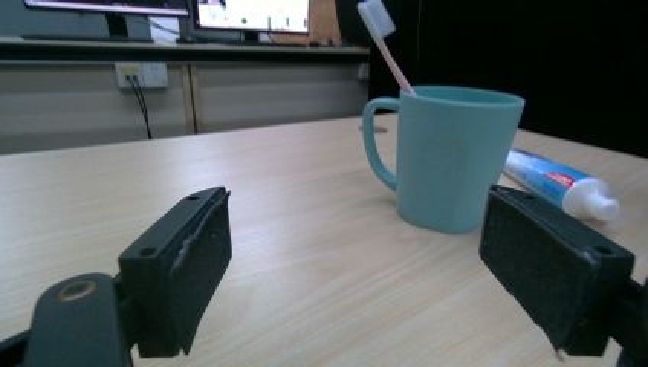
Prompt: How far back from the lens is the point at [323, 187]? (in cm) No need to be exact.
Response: 33

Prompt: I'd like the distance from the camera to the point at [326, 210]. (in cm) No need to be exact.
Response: 29

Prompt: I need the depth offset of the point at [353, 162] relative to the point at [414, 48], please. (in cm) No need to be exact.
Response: -98

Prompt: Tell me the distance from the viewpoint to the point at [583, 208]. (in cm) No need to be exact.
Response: 28

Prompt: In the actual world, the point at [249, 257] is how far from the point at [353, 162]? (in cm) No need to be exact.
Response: 21

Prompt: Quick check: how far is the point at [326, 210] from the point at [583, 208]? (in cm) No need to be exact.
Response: 22

